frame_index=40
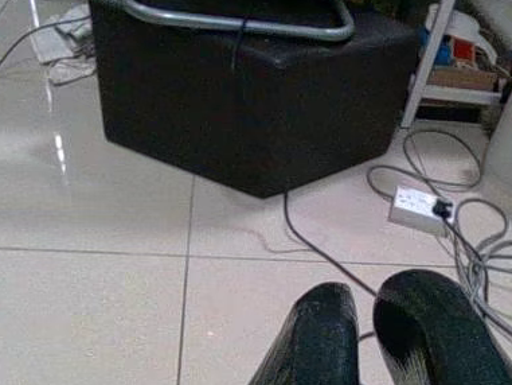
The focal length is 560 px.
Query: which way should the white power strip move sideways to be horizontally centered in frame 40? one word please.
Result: left
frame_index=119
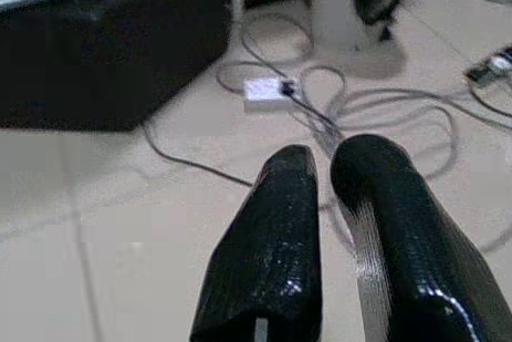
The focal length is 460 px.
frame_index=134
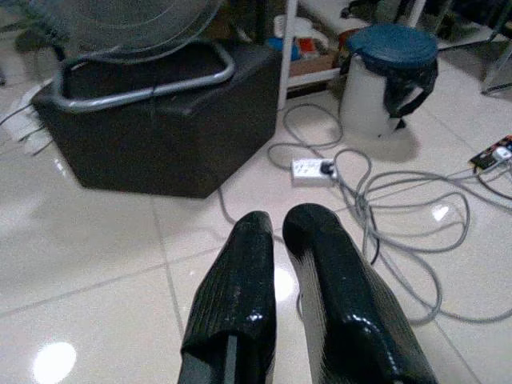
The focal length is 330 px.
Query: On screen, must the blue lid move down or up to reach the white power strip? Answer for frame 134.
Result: down
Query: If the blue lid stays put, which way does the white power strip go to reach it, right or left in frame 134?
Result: right
